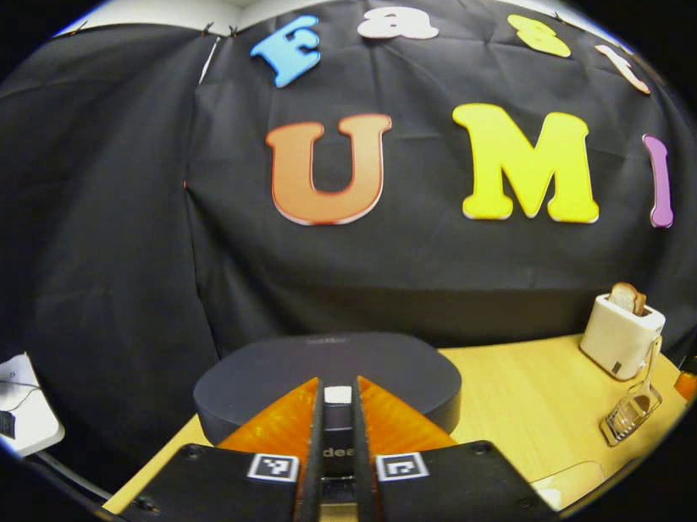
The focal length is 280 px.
(1) is the point at (262, 126) nearer to camera compared to the point at (527, 442)
Solution: Nope
(2) Checking: how far is the point at (262, 126) from the point at (157, 139), in meters?
Solution: Approx. 0.318 m
(3) Let me know the depth of the point at (283, 96). Give it in meters.
Solution: Approx. 0.581 m
(4) What's the distance to the point at (157, 139) from the camera position, in meters?
Solution: Approx. 0.539 m
